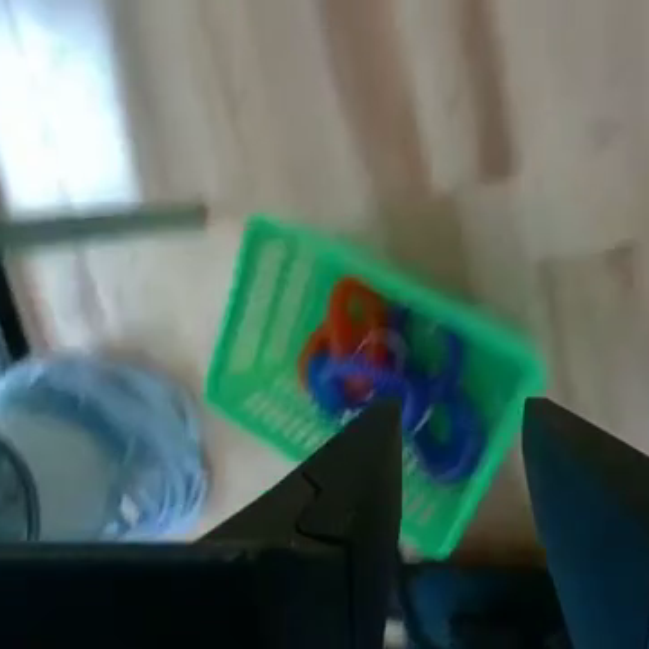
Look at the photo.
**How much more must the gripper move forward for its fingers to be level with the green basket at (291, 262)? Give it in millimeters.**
201mm or so.

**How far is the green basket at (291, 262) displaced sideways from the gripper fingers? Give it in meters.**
It comes to 0.071m to the left.

